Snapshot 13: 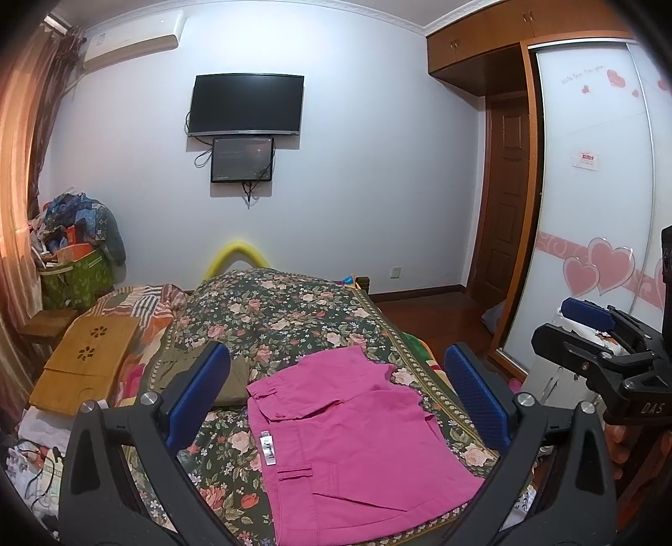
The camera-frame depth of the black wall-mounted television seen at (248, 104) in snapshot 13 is four feet.
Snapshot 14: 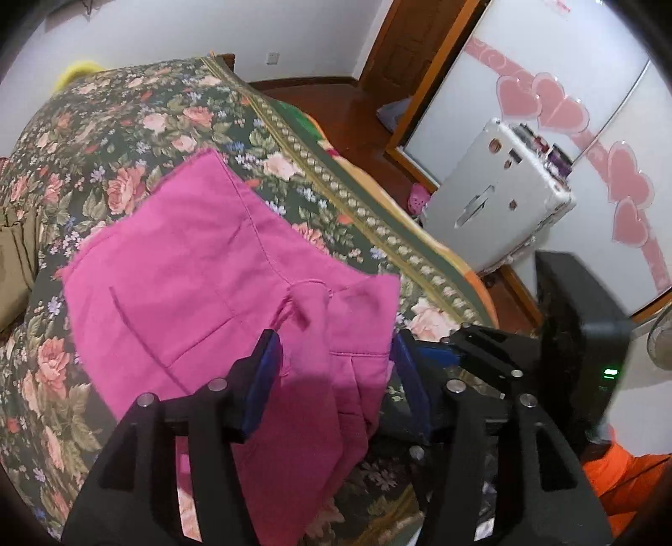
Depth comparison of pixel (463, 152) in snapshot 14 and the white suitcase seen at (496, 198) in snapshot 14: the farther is pixel (463, 152) in snapshot 14.
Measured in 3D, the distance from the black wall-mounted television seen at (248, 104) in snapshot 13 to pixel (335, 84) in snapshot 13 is two feet.
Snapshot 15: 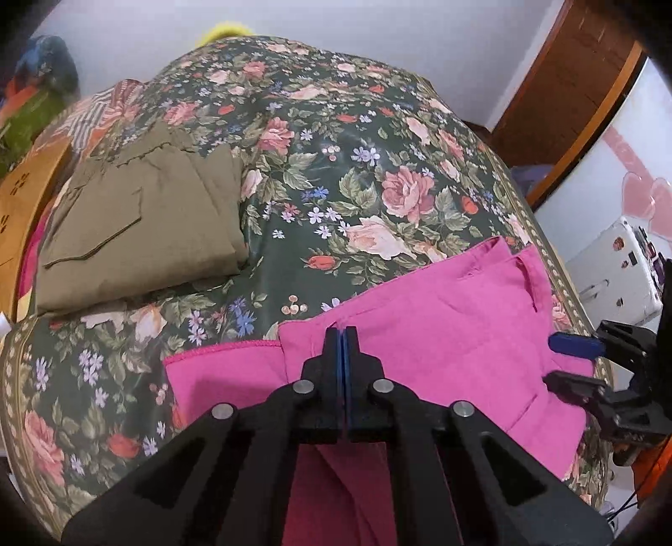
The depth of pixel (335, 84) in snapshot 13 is five feet.
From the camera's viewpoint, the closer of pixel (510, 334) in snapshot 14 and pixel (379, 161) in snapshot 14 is pixel (510, 334) in snapshot 14.
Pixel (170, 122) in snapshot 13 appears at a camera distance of four feet.
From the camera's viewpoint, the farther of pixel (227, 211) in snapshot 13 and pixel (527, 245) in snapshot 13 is pixel (227, 211) in snapshot 13.
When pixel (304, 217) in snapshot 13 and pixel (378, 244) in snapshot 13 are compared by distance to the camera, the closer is pixel (304, 217) in snapshot 13.
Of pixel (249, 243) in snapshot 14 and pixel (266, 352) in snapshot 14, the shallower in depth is pixel (266, 352) in snapshot 14.
